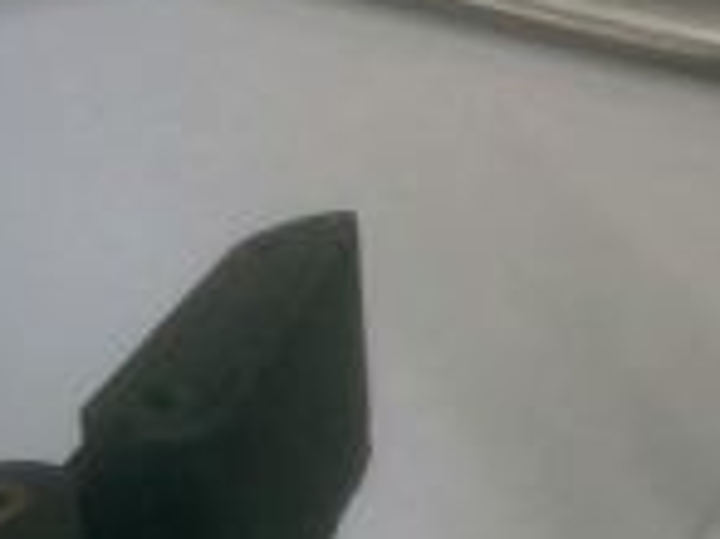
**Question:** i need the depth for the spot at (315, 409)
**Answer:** About 88 millimeters

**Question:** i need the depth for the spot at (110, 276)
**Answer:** About 187 millimeters

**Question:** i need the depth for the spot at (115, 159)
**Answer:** About 195 millimeters

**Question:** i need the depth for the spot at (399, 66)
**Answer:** About 190 millimeters

